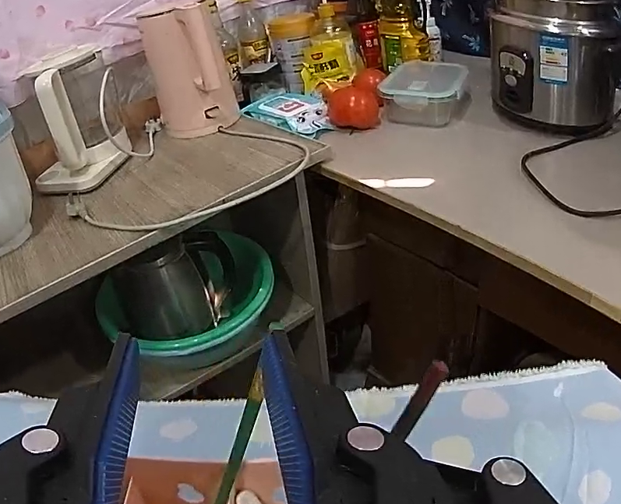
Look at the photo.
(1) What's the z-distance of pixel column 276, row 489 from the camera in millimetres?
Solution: 256 millimetres
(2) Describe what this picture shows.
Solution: A dark gripper with blue-lined fingers is over a polka-dot cloth and an orange container, with kitchen counters behind it holding kettles, bottles, tomatoes, a clear lidded box and a silver cooker.
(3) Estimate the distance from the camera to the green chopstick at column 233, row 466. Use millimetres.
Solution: 237 millimetres
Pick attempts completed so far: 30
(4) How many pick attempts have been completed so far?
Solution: 30 pick attempts have been completed so far.
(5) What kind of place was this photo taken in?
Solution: It looks like a home kitchen with counters and shelves.
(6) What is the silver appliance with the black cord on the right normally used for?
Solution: Cooking rice or other food
